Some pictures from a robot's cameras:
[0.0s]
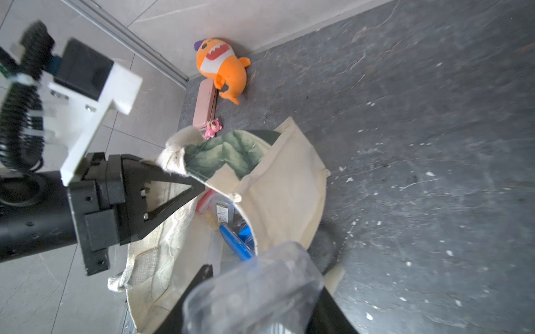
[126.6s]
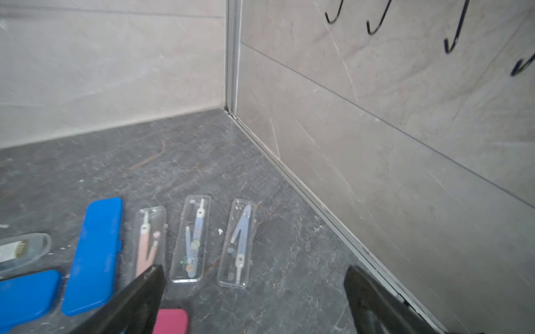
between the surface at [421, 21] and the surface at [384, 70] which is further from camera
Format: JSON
{"result": "surface at [384, 70]"}
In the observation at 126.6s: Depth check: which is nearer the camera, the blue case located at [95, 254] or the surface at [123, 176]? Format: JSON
{"result": "blue case located at [95, 254]"}
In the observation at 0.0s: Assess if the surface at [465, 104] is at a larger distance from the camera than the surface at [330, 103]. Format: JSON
{"result": false}
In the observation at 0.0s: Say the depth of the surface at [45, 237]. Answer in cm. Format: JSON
{"result_cm": 13.8}
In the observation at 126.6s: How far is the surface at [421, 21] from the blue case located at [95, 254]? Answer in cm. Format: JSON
{"result_cm": 51.6}
